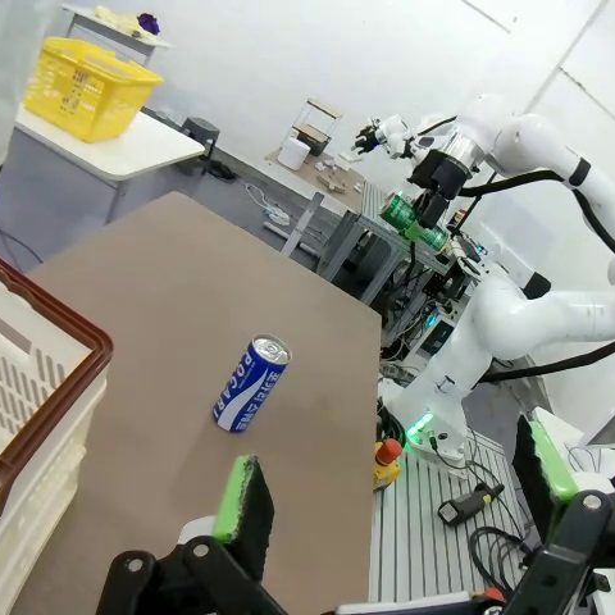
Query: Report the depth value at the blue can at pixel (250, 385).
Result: The depth is 53.1 cm.
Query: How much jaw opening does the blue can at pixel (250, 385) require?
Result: Around 4.7 cm, I'd say.
